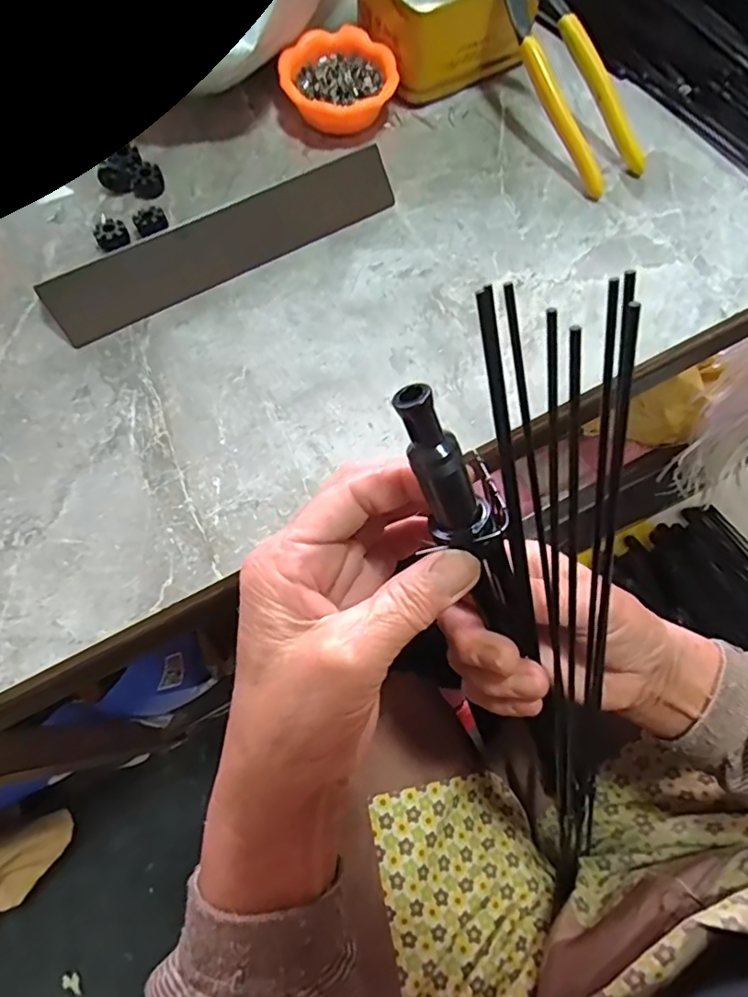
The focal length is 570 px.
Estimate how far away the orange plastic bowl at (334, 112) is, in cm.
38.4
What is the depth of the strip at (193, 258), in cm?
34.1
